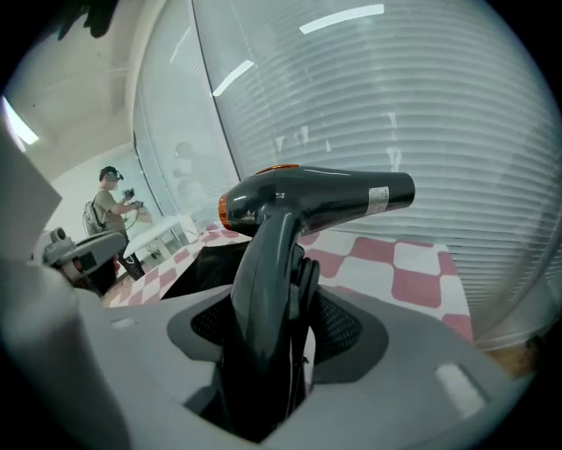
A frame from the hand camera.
Q: Where in the image do you see a handle, and how far from the camera (in centimetres)?
A: (262, 299), 7.8 cm
